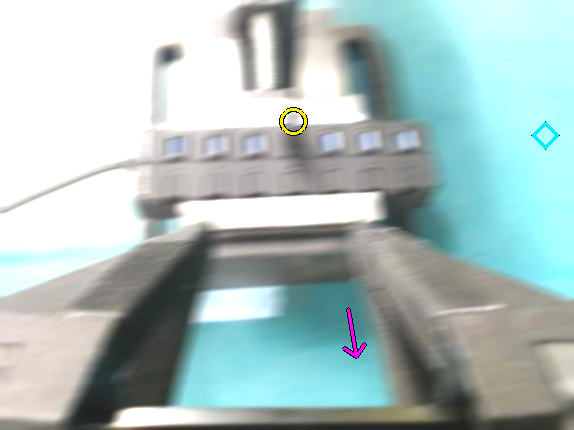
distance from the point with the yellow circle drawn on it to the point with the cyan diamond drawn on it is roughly 7.8in
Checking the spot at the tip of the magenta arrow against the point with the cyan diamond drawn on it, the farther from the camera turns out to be the point with the cyan diamond drawn on it.
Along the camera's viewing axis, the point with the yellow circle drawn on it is 11.5in out.
